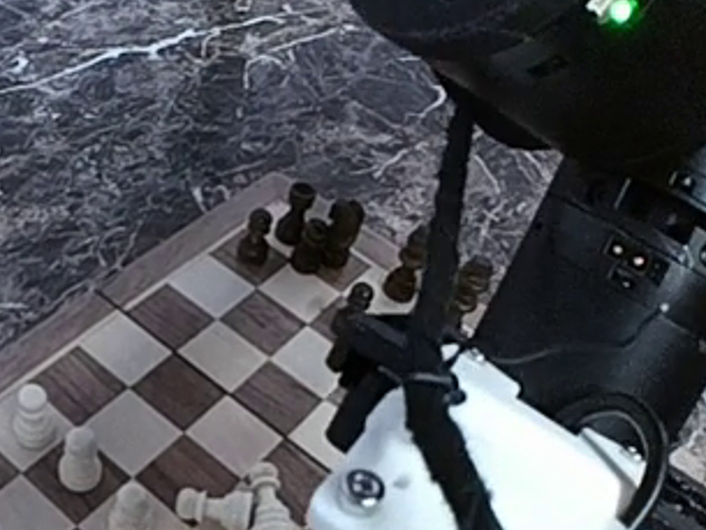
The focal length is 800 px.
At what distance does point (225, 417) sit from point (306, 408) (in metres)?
0.036

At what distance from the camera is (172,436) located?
0.997ft

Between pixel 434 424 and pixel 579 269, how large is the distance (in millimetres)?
65

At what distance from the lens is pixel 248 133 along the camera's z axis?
51.2 centimetres

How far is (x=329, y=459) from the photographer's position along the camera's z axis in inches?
12.55

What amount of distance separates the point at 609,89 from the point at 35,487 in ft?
0.798

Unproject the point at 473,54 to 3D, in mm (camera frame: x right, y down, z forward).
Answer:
(18, -31, 113)

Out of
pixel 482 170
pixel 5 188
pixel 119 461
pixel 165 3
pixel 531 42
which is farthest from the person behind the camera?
pixel 165 3

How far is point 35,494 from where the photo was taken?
0.268 metres

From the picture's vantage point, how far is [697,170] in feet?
0.515

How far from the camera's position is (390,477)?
11.9 centimetres

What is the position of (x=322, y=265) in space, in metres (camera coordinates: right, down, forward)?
(-0.015, 0.000, 0.401)

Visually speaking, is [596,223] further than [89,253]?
No

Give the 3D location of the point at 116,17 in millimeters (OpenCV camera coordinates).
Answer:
(-179, -196, 582)

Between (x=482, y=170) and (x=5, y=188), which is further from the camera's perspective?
(x=482, y=170)

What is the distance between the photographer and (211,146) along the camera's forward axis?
0.492m

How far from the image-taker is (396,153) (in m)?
0.540

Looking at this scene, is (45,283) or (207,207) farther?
(207,207)

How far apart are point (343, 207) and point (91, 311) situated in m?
0.129

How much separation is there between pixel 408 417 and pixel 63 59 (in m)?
0.481

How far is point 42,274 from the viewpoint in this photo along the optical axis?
37.8cm

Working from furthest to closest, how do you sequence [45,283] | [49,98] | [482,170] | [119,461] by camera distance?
[482,170], [49,98], [45,283], [119,461]

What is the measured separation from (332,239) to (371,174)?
0.135 meters
